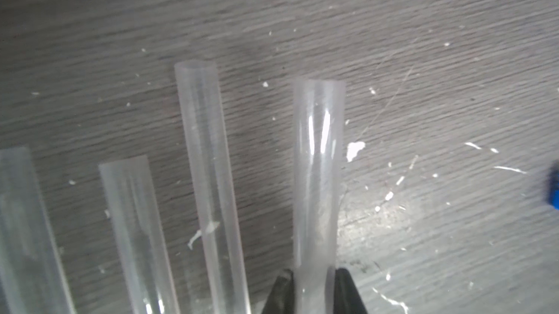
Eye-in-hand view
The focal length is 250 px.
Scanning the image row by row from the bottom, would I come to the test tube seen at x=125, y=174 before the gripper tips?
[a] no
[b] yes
a
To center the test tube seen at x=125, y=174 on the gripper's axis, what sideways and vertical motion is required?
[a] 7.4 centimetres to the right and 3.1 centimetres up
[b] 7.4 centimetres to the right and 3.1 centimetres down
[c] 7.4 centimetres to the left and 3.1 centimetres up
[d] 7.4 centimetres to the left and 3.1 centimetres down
c
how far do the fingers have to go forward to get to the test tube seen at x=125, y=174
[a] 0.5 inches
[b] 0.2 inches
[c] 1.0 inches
c
